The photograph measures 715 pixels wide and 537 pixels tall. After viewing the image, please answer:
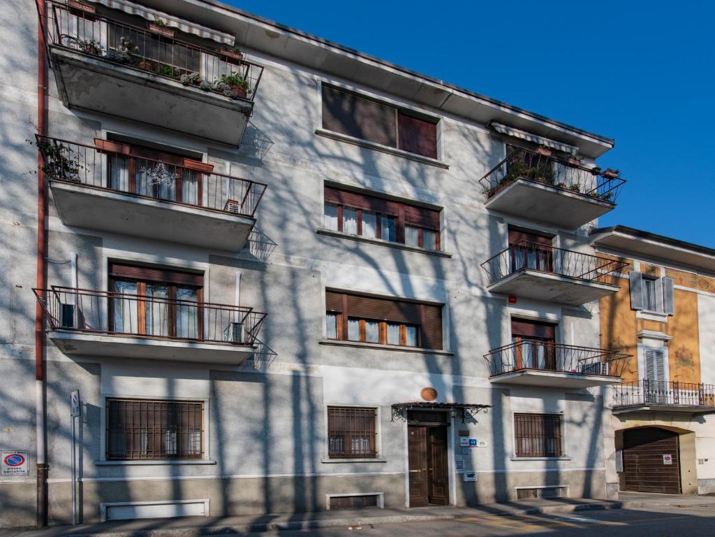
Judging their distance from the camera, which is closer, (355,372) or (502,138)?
(355,372)

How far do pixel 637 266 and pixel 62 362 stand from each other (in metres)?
17.3

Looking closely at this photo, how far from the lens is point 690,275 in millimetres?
23141

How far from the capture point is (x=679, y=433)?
21422 millimetres

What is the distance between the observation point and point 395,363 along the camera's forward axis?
659 inches

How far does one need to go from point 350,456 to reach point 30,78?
10.8 m

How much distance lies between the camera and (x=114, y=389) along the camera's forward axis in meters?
13.4

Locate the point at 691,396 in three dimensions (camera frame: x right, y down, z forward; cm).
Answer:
(1081, 415, 2172)

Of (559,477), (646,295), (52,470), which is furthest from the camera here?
(646,295)

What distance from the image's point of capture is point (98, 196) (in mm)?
12820

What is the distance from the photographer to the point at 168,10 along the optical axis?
1532cm

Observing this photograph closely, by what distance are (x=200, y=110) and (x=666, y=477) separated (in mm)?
18112

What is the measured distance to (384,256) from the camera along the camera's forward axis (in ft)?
56.6

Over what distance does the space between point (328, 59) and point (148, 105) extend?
5.02 m

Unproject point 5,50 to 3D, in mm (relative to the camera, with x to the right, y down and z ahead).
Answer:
(-7148, -4422, 13648)

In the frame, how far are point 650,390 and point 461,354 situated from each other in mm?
7141

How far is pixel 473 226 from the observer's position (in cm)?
1897

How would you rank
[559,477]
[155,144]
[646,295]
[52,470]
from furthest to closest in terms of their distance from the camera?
[646,295], [559,477], [155,144], [52,470]

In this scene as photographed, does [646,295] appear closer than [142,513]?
No

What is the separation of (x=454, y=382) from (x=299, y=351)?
4462 mm

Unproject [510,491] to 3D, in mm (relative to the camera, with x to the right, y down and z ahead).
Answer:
(3995, 5841, 17578)

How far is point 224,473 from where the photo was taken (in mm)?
14055
